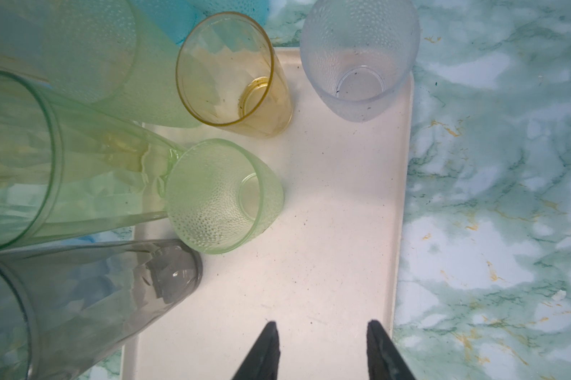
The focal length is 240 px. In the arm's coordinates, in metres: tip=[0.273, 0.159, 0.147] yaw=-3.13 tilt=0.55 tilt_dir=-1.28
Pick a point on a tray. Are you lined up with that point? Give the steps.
Tray: at (310, 278)
Spot straight below the gripper: (340, 262)
Offset right in the image ≈ -0.028 m
Offset up in the image ≈ -0.016 m
Image right, in the arm's axes = (cos(yaw), sin(yaw)) = (cos(-3.13), sin(-3.13)) = (-1.000, -0.012)
Image up, in the arm's axes = (-sin(yaw), cos(yaw)) = (0.012, -1.000)
Move = offset right · image right + offset up · image up = -0.028 · (-1.000, -0.012) + (-0.016) · (0.012, -1.000) = (0.028, 0.016) m
New position = tip + move = (0.273, 0.159) + (0.028, 0.016) = (0.301, 0.175) m
Distance to move = √(0.028² + 0.016²) = 0.032 m
Lined up (within 0.02 m)? 0.032 ≥ 0.02, so no
